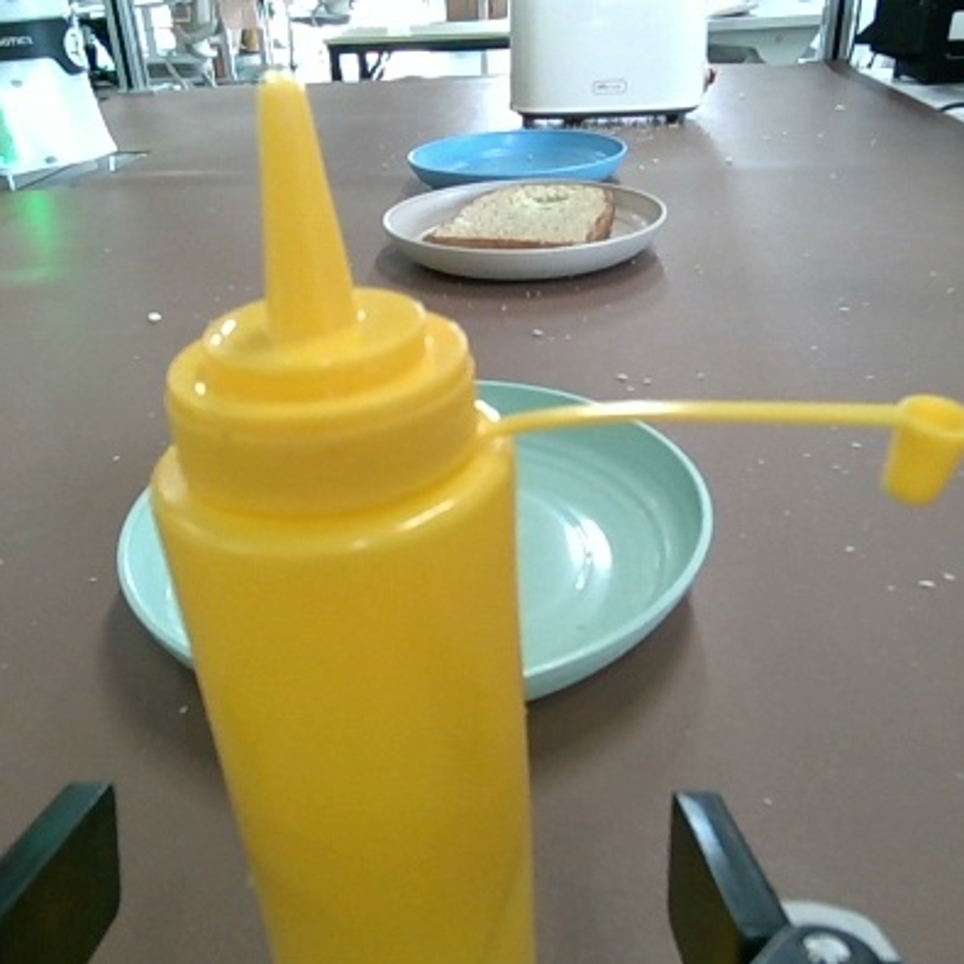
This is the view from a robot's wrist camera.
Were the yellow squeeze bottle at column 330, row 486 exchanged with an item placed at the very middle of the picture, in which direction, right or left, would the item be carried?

left

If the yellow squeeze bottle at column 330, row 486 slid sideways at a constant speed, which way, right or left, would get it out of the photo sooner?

left

